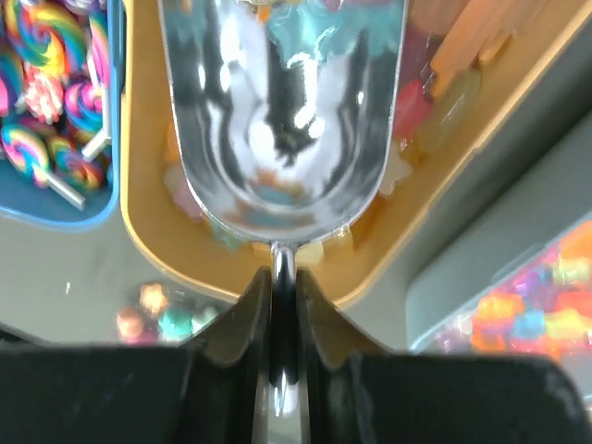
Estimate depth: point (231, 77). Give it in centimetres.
The depth is 10 cm.

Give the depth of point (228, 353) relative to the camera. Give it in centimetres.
I'd estimate 7 cm.

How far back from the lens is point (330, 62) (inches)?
It's roughly 4 in from the lens.

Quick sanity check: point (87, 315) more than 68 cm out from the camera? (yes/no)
no

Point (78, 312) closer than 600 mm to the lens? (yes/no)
yes

